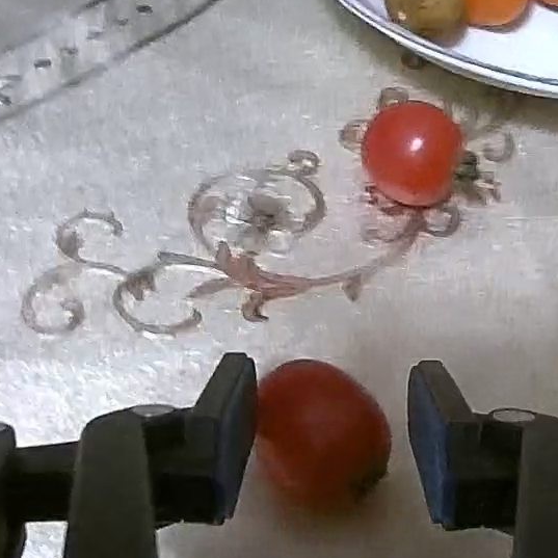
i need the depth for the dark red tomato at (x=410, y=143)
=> 20.5 cm.
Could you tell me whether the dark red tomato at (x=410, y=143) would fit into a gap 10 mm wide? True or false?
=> False.
